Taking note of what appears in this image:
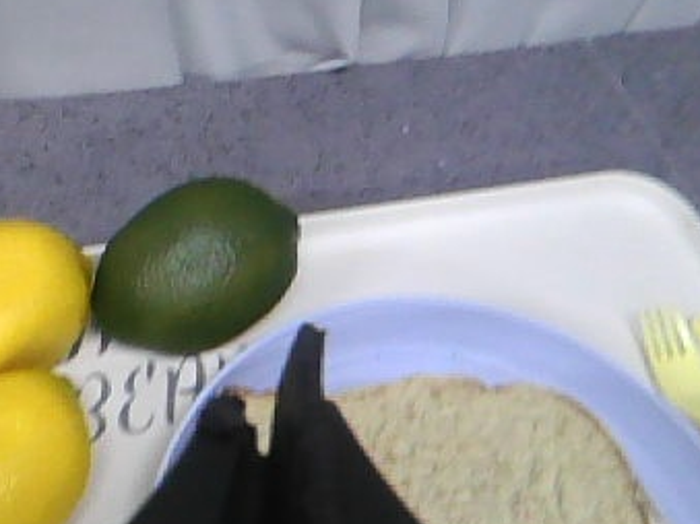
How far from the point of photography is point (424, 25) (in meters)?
0.538

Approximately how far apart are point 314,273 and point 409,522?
37.0 cm

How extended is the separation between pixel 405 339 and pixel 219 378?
0.295 ft

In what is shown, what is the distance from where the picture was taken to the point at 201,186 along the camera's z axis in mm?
399

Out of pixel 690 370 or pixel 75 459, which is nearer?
pixel 75 459

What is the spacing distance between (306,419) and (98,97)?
0.421 meters

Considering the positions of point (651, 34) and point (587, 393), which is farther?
point (651, 34)

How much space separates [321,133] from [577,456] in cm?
22.9

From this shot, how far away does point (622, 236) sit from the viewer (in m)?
0.514

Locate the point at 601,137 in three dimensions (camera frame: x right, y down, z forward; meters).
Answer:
(0.136, -0.068, 0.561)

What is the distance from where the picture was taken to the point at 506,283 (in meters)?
0.483

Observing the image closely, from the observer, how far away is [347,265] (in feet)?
1.535

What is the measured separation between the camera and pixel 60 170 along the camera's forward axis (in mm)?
469

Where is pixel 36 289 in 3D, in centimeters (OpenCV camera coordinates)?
(-11.3, 1.0, 36.0)

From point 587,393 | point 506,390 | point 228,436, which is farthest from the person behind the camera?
point 587,393

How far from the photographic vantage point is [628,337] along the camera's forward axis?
0.478 meters

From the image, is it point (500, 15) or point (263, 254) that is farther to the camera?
point (500, 15)

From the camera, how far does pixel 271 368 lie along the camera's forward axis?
1.386 ft

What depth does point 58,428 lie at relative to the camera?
1.122 ft

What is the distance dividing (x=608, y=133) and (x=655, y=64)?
73mm

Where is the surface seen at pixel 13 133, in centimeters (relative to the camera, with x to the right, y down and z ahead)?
(-16.1, -6.2, 47.5)

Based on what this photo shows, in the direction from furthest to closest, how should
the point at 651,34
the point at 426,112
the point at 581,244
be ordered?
the point at 651,34
the point at 426,112
the point at 581,244

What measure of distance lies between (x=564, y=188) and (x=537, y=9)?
0.112 m
